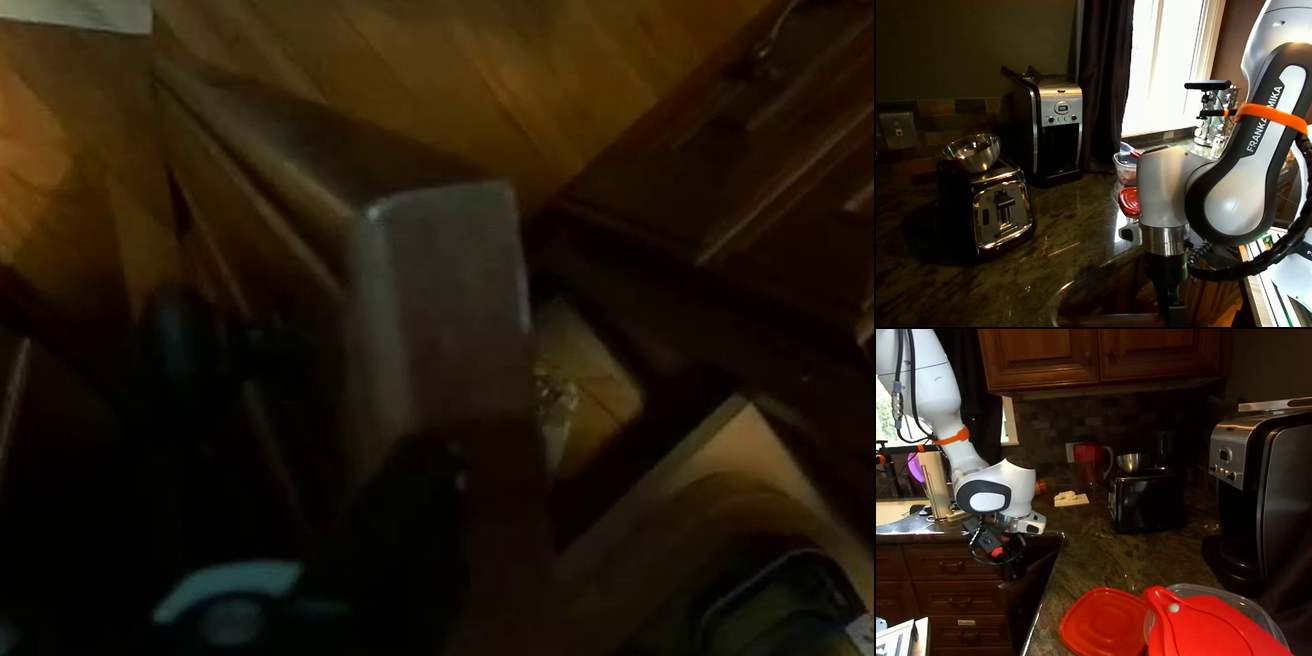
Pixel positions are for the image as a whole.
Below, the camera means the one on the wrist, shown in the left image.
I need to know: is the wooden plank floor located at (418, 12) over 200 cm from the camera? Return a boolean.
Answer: False
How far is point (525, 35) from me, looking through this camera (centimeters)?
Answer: 104 cm.
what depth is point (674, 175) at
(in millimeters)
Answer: 815 mm.
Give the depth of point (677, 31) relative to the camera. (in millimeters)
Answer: 1059 mm.
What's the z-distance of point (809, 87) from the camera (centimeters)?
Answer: 77 cm.
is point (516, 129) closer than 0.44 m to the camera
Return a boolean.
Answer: False
